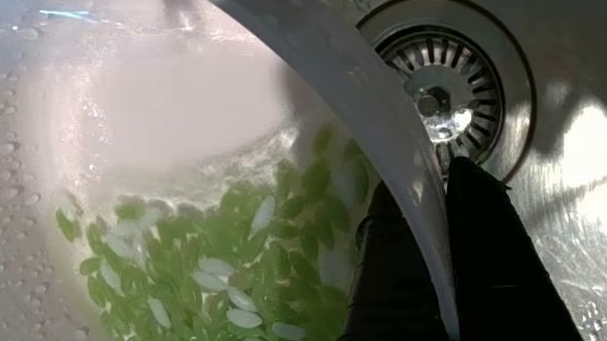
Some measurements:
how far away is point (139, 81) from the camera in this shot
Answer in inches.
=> 6.4 in.
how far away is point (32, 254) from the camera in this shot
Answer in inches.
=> 6.7 in.
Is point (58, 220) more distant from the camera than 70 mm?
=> Yes.
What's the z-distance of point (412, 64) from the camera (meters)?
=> 0.343 m.
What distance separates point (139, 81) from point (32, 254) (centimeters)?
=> 5.0 cm.
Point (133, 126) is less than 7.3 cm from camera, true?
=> No.
